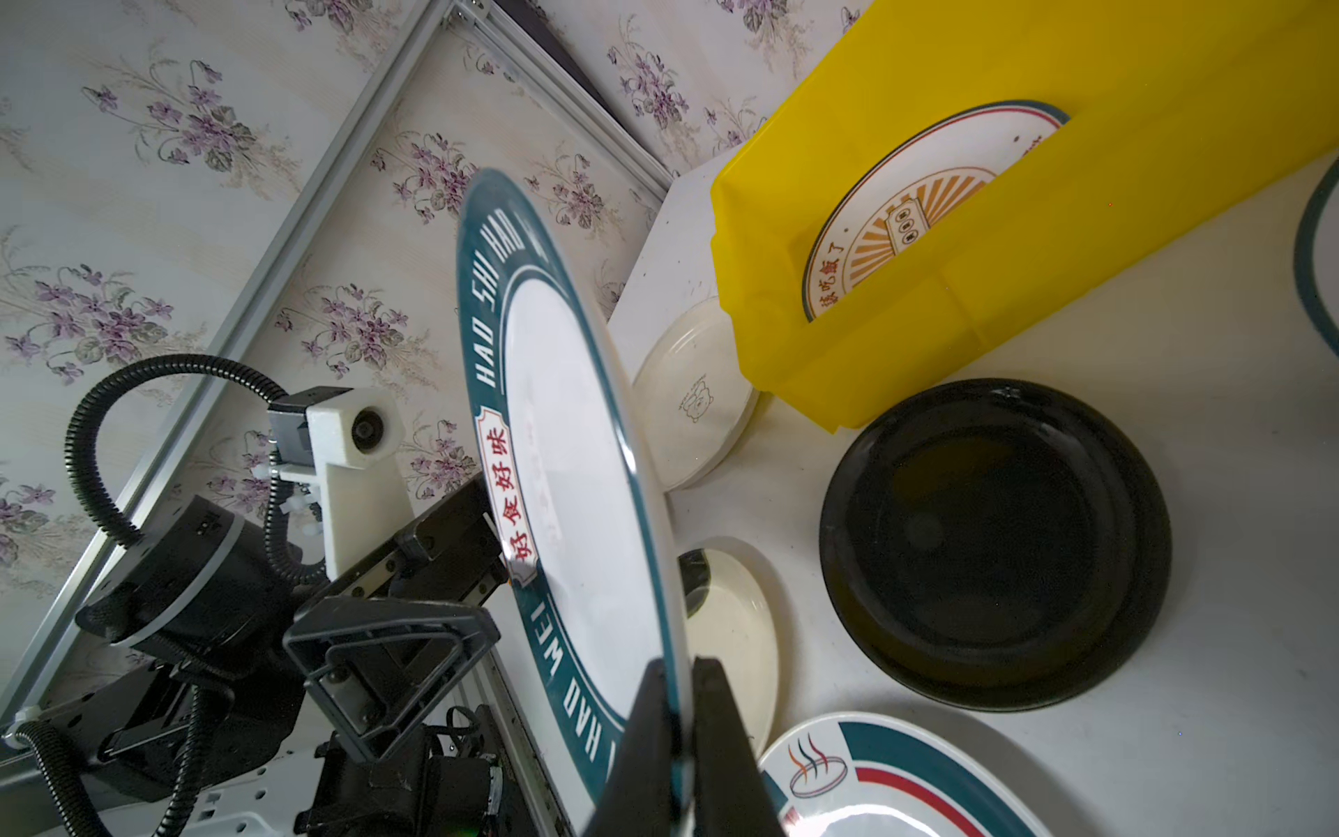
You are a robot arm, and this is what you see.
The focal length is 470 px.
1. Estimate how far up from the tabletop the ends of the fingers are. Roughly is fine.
The drop is 19 cm.
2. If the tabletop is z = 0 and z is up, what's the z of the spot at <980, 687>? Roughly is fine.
It's 2 cm up.
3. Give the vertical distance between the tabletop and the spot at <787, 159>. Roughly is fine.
Its height is 7 cm.
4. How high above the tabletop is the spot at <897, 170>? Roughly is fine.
It's 2 cm up.
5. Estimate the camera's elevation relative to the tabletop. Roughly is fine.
The camera is at 26 cm.
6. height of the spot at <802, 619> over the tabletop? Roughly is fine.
Its height is 0 cm.
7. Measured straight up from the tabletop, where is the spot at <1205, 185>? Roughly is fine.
Its height is 2 cm.
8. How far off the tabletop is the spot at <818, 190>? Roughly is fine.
Its height is 3 cm.
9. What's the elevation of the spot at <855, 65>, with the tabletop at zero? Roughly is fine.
Its height is 8 cm.
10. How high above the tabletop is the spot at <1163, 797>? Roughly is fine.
Its height is 0 cm.
